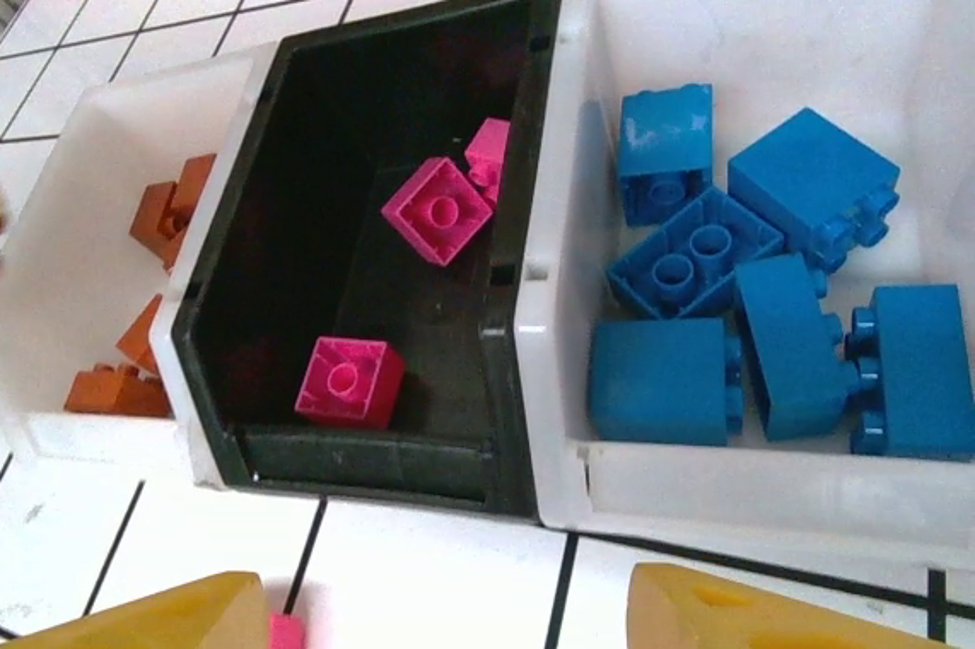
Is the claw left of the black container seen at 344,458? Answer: no
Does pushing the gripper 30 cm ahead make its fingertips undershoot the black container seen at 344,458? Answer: no
